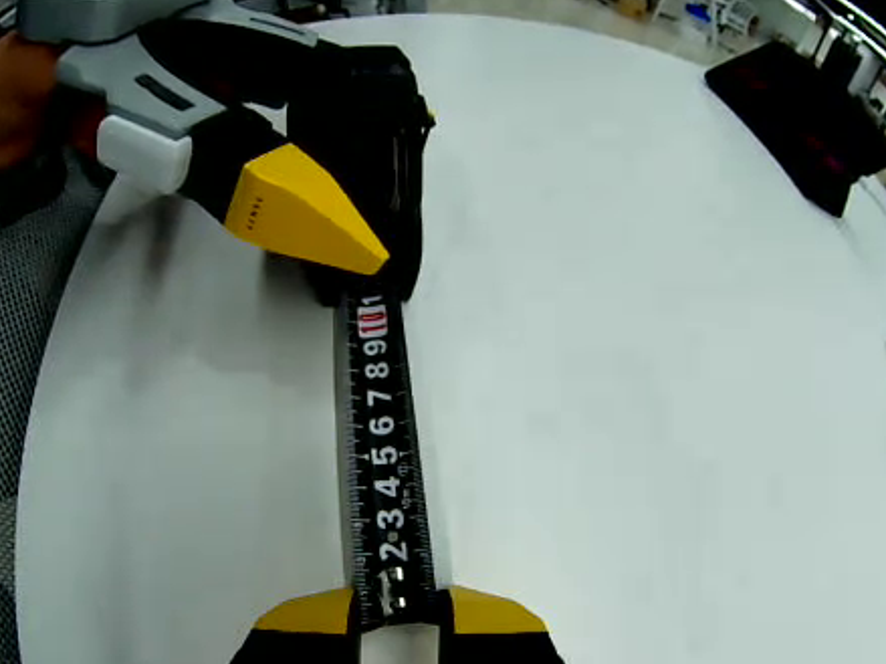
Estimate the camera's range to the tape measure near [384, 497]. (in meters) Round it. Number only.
0.12
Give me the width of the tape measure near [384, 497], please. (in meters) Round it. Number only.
0.02
